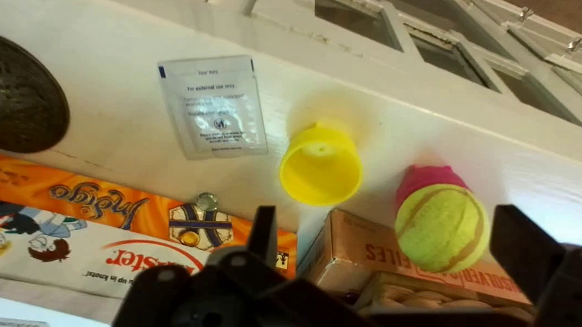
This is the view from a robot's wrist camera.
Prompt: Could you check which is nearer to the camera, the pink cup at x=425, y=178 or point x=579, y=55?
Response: pink cup at x=425, y=178

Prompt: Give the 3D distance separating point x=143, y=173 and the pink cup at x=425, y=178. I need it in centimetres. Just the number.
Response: 21.9

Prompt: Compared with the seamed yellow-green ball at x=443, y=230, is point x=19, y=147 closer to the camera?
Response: No.

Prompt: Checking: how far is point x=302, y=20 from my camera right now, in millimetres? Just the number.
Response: 388

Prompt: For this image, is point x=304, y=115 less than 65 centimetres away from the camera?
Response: Yes.

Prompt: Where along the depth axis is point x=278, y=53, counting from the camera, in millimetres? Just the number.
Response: 275

